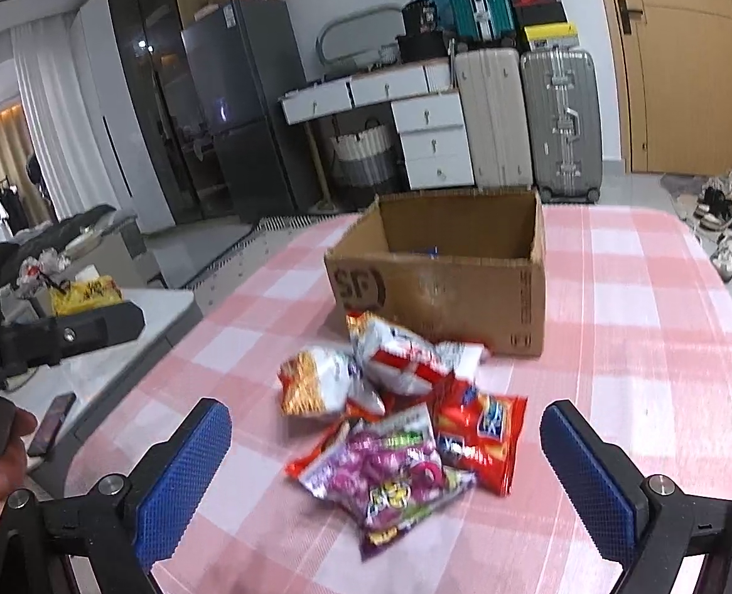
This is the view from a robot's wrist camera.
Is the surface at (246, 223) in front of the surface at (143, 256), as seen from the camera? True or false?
false

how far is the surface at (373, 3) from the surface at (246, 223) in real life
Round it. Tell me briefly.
Best guess: 1.7 metres.

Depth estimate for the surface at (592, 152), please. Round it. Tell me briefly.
Around 1.5 metres.

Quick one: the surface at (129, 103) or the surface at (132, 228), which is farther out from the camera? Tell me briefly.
I think the surface at (129, 103).

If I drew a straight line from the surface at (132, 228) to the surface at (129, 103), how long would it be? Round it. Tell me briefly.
They're about 1.6 metres apart.

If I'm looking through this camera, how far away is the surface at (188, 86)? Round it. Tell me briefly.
It's about 2.2 metres away.

